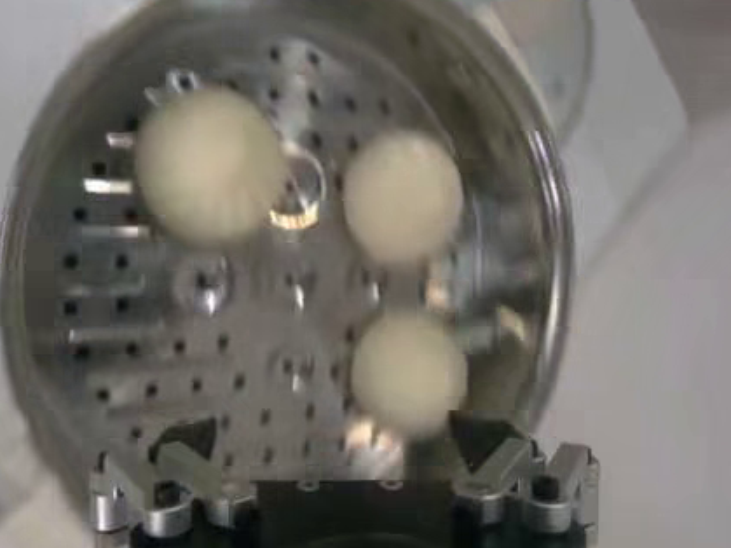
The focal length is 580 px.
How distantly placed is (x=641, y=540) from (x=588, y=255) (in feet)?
1.060

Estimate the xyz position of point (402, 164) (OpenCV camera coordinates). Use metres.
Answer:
(0.019, -0.060, 0.323)

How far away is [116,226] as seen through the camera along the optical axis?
0.923ft

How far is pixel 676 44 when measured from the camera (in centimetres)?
91.3

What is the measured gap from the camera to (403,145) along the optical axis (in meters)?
0.329

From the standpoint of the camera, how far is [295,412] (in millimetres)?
341

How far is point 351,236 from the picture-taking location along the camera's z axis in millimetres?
353

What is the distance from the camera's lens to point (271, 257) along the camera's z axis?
32.8 cm

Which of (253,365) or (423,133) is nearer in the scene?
(253,365)

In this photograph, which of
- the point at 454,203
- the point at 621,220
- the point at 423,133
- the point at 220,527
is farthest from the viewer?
the point at 621,220

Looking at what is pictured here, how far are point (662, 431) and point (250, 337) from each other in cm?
35.9

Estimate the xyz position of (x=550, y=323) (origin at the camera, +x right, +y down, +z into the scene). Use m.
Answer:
(0.107, 0.029, 0.347)

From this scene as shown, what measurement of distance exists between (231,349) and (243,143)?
0.116 metres

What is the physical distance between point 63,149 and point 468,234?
25.1 centimetres

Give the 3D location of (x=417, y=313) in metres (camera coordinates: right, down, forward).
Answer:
(0.032, 0.025, 0.374)

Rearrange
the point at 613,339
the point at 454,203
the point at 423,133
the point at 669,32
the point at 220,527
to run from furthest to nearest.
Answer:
1. the point at 669,32
2. the point at 613,339
3. the point at 423,133
4. the point at 454,203
5. the point at 220,527

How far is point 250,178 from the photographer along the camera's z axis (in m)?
0.279

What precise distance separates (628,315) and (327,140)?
1.314 ft

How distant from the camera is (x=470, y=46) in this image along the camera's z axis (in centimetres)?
30.2

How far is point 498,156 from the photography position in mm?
359

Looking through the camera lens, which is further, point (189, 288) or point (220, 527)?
point (189, 288)

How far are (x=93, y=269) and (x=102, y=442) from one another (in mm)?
90
